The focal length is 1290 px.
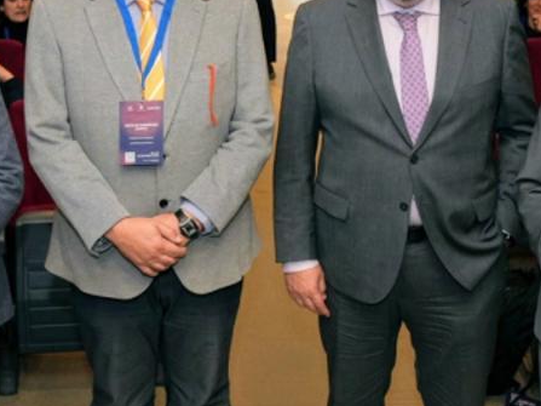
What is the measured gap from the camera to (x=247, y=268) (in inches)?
107

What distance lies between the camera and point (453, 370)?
8.99 ft

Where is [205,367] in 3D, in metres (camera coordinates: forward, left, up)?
(2.76, 0.14, -0.35)

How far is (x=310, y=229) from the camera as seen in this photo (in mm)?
2723

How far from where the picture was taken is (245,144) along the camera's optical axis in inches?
103

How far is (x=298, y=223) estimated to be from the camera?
271 centimetres

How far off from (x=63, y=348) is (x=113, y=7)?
5.15 feet

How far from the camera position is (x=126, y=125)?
2.53 meters

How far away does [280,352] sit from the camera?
13.9 ft

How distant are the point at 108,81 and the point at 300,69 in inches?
15.7

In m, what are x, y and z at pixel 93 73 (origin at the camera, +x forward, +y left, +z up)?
(2.56, 0.35, 0.26)

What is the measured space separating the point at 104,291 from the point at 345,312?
52cm

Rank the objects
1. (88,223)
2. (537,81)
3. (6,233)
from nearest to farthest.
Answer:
(88,223) → (6,233) → (537,81)

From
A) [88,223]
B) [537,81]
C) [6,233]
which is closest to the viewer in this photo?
[88,223]

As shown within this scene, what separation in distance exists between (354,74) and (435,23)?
0.66 ft

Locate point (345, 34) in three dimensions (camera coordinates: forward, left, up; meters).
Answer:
(2.62, -0.15, 0.34)

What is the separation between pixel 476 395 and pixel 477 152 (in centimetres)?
54

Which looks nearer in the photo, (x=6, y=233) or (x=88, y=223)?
(x=88, y=223)

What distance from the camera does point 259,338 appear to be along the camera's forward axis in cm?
436

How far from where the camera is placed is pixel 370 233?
8.67 ft

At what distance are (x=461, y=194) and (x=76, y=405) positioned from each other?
67.0 inches

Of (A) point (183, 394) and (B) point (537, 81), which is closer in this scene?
(A) point (183, 394)

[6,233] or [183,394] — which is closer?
[183,394]
